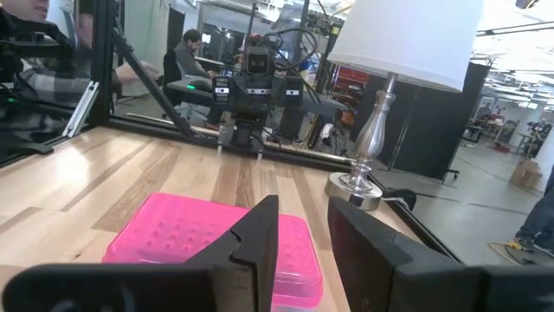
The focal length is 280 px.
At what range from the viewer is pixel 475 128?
4.923m

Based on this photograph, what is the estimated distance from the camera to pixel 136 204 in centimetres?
42.6

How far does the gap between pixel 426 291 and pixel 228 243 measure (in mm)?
42

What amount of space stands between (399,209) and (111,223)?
0.558 metres

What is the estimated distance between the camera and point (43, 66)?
0.743m

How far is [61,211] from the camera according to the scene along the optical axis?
1.209 feet

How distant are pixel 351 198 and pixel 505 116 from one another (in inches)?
223.08

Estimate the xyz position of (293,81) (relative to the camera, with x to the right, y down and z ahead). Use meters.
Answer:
(0.034, -0.159, 0.582)

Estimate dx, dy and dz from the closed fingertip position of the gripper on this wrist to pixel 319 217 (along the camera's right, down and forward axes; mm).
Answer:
(70, 93, 422)

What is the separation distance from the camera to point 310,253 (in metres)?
0.310

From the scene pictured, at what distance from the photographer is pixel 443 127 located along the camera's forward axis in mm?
3925

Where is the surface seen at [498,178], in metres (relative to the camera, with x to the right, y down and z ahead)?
(4.111, 0.387, 5.185)

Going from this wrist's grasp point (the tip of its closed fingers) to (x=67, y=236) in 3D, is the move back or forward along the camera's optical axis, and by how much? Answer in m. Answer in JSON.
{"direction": "forward", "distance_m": 0.222}

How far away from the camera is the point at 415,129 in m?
3.997

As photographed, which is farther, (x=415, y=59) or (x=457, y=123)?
(x=457, y=123)

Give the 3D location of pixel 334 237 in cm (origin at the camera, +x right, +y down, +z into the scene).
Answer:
(1.9, 2.7, 9.6)

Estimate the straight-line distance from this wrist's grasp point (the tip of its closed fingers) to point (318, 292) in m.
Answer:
0.208

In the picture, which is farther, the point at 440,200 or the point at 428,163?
the point at 428,163

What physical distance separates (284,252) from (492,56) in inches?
220.95

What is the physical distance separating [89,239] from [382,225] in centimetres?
36.9

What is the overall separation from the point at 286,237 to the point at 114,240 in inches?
7.04

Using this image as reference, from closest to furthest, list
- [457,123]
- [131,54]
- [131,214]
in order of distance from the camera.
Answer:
[131,214] < [131,54] < [457,123]

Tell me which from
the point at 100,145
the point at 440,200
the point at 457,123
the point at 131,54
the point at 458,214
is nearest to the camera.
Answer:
the point at 100,145

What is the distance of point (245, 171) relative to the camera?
0.658 metres

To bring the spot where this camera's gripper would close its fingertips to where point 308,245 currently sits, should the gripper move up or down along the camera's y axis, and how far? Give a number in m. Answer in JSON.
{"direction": "down", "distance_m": 0.082}

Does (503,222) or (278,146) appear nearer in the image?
(278,146)

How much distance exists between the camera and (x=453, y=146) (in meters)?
3.990
